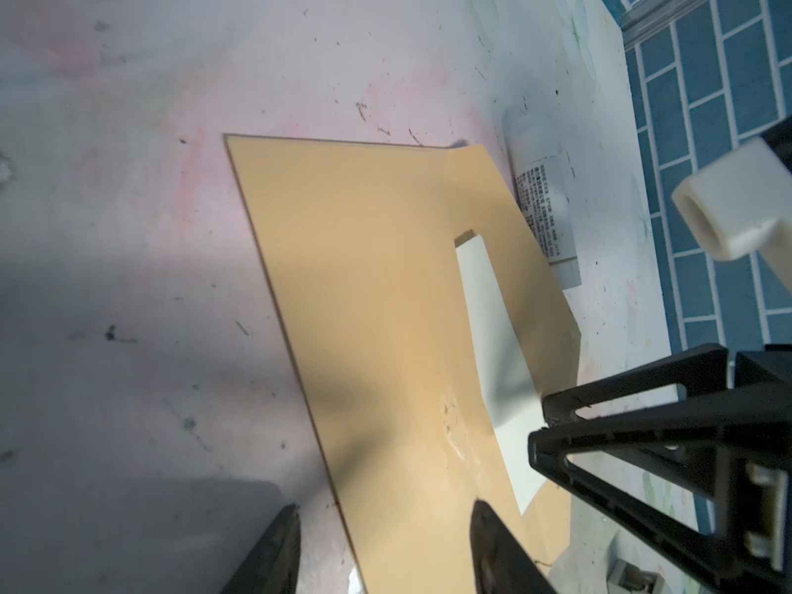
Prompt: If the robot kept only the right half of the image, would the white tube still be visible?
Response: yes

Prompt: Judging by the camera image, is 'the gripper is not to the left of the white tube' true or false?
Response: false

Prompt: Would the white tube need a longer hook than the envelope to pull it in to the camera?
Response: yes

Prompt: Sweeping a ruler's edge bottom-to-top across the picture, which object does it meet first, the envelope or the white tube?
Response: the envelope

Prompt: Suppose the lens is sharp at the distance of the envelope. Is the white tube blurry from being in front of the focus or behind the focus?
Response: behind the focus

